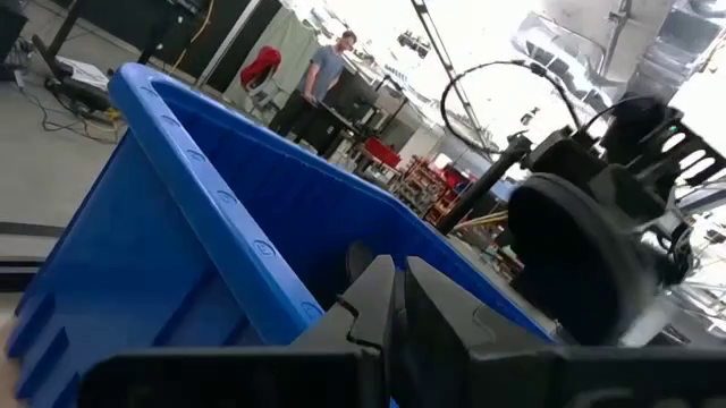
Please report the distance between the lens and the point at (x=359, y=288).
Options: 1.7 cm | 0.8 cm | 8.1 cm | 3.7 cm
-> 8.1 cm
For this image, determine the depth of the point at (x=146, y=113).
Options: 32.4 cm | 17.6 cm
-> 17.6 cm
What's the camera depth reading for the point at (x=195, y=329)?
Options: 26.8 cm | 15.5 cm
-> 15.5 cm
